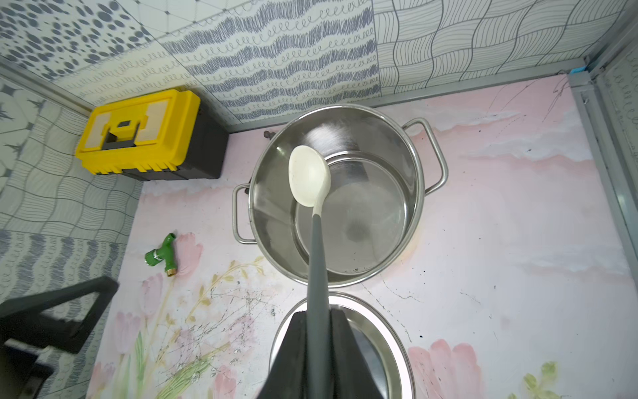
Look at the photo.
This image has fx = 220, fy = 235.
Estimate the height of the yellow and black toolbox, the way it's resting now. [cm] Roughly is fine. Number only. 18
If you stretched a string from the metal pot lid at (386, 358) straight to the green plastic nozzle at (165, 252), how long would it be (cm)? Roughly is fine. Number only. 57
